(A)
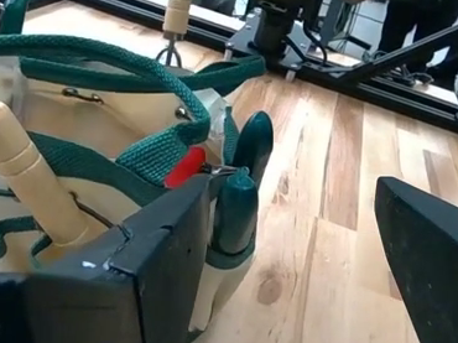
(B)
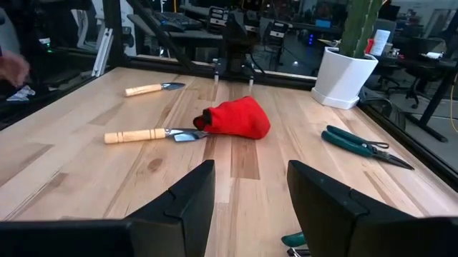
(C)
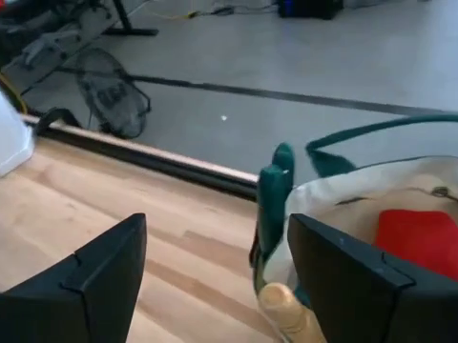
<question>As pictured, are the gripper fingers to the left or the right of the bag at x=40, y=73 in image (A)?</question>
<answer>right</answer>
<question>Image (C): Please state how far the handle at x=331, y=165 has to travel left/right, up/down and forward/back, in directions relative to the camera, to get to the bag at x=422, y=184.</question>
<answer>0.069 m to the right, 0.015 m down, 0.004 m back</answer>
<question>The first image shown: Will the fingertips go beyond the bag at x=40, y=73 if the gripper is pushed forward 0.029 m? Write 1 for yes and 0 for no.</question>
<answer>0</answer>
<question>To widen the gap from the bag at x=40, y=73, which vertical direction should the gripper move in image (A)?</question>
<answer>down</answer>
